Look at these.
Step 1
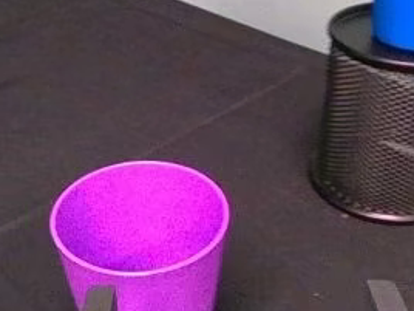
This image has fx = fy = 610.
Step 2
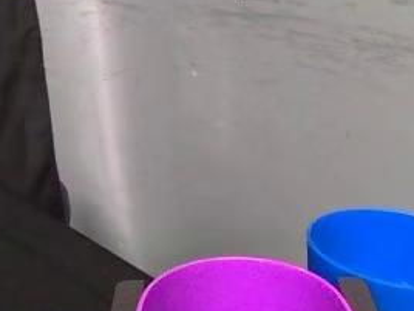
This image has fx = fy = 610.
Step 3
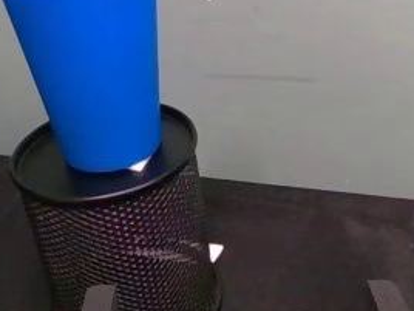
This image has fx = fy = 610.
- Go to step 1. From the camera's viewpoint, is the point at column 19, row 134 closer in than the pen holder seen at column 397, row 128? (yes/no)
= No
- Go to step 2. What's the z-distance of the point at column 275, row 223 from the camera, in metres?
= 0.794
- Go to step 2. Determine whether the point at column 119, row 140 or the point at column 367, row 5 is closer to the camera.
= point at column 367, row 5
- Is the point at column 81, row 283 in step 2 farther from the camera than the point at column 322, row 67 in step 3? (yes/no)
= No
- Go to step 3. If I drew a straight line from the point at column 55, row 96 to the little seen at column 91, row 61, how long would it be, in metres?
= 0.026
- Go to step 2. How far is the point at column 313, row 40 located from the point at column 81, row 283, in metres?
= 0.351
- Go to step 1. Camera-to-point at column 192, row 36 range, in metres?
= 0.558
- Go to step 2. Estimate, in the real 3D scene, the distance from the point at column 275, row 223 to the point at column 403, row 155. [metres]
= 0.225
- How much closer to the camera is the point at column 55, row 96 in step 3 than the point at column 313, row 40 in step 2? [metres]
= 0.418
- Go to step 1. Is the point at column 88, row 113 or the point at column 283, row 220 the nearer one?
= point at column 283, row 220
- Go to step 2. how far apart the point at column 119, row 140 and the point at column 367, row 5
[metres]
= 0.540
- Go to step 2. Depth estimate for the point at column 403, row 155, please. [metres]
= 0.618
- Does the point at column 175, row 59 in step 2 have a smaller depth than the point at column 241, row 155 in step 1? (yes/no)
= No
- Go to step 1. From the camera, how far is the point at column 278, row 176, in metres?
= 0.376
